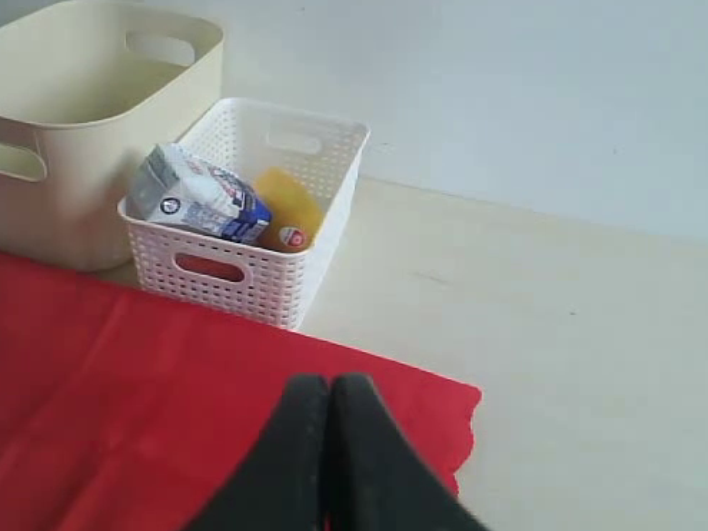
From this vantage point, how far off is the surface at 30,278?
54.5 cm
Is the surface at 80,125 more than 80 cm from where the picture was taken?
no
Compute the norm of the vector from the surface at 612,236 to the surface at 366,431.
64.4 cm
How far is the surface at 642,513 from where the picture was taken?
45.4 cm
